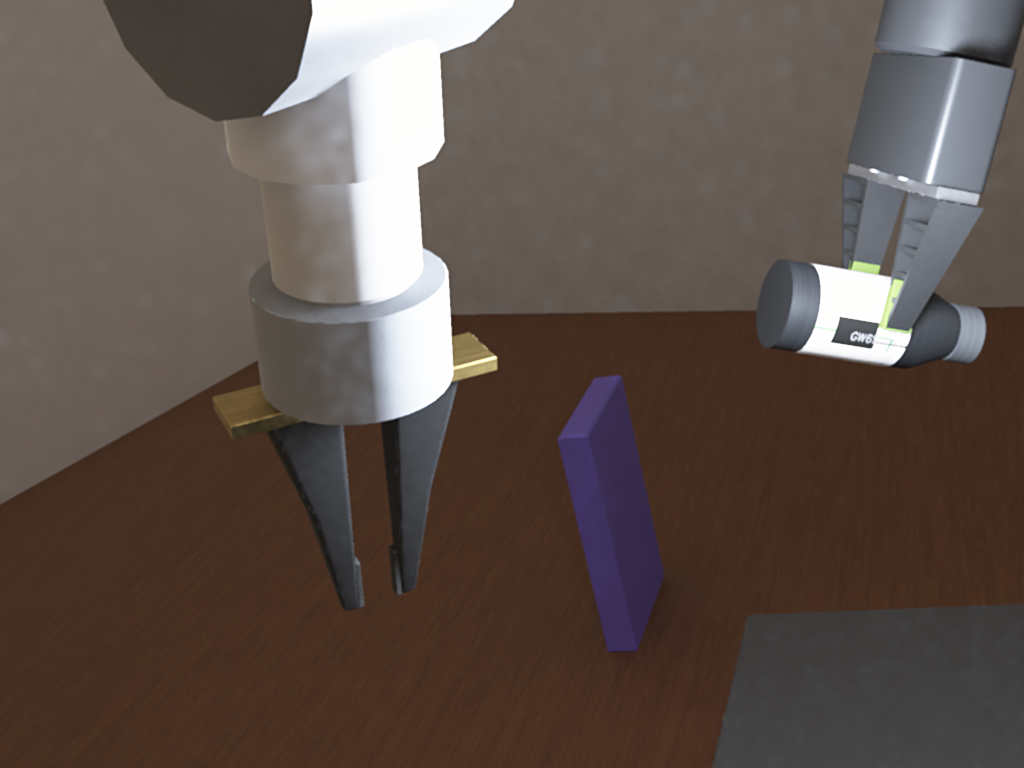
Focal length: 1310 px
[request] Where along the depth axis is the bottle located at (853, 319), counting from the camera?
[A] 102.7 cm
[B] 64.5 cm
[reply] [B]
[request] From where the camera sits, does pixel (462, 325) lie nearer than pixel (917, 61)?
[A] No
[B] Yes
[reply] [A]
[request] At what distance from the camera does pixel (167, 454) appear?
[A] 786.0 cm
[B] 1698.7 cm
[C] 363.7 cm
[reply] [C]
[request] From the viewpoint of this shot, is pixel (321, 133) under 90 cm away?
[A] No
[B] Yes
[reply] [B]
